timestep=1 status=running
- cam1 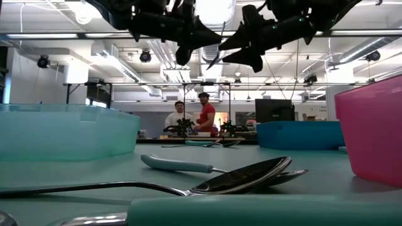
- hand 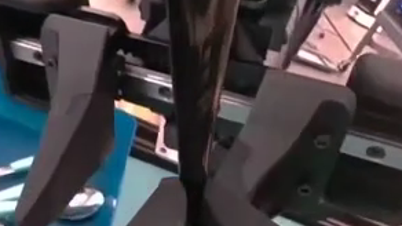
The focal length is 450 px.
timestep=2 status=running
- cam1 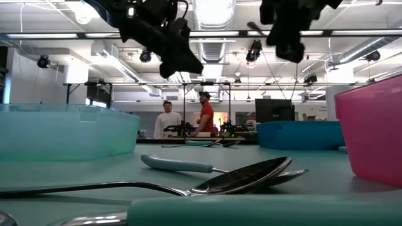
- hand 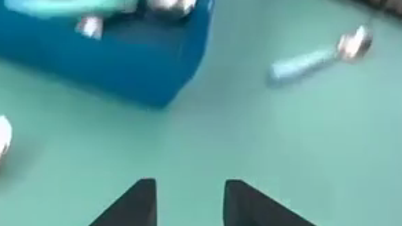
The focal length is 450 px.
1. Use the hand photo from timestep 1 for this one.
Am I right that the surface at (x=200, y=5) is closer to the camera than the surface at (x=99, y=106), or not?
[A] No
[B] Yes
B
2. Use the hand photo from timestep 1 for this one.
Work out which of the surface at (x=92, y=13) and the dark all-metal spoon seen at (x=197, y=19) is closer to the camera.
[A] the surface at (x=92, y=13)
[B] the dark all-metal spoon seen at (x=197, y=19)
B
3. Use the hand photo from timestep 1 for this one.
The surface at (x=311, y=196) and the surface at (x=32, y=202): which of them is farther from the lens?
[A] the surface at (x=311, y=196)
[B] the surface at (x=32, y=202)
A
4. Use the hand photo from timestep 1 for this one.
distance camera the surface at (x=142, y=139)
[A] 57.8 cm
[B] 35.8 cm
A
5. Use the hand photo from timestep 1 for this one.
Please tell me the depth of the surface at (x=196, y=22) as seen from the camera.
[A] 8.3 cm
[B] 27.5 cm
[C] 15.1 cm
A
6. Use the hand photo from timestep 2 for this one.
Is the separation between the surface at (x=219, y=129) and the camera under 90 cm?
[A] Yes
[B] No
A
